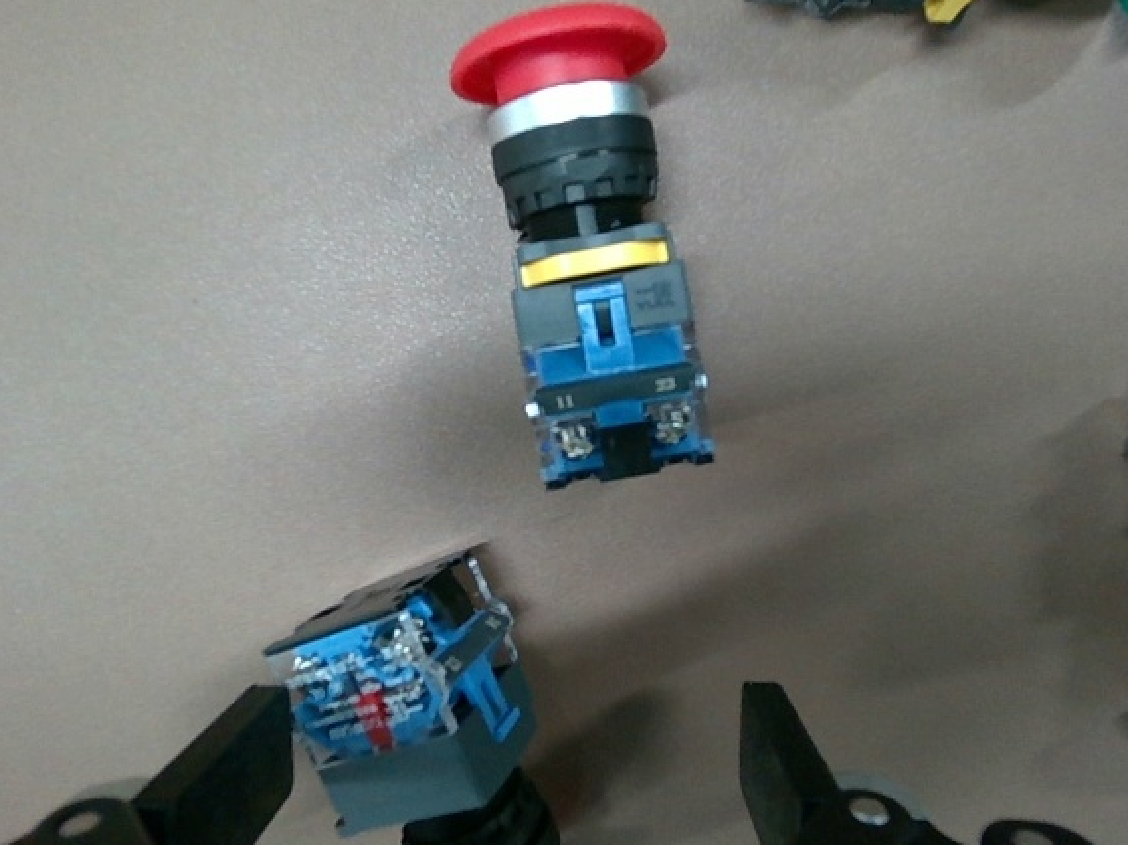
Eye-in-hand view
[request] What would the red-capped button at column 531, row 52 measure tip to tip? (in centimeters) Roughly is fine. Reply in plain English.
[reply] Probably 4 centimeters.
